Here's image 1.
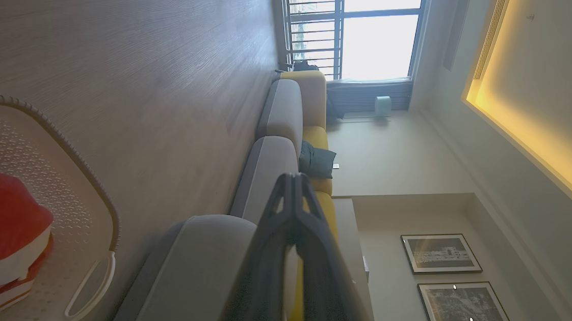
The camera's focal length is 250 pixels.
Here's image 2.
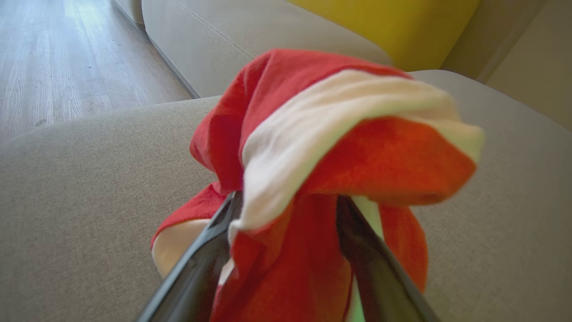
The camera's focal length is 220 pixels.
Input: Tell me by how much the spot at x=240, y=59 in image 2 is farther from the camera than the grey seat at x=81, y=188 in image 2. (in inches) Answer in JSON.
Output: {"estimate_in": 13.1}
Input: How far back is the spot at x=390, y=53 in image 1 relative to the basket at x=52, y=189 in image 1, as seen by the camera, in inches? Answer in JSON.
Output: {"estimate_in": 117.3}
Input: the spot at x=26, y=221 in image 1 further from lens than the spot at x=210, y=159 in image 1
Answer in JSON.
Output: {"estimate": false}
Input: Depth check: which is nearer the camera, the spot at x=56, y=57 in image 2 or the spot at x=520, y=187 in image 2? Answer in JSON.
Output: {"estimate": "spot at x=520, y=187 in image 2"}
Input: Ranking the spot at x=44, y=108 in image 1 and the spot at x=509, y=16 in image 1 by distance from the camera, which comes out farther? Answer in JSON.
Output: {"estimate": "spot at x=509, y=16 in image 1"}
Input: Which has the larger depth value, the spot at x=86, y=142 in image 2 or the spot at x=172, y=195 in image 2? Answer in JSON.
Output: {"estimate": "spot at x=86, y=142 in image 2"}
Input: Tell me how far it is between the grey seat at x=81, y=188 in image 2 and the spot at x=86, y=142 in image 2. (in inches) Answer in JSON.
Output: {"estimate_in": 2.4}
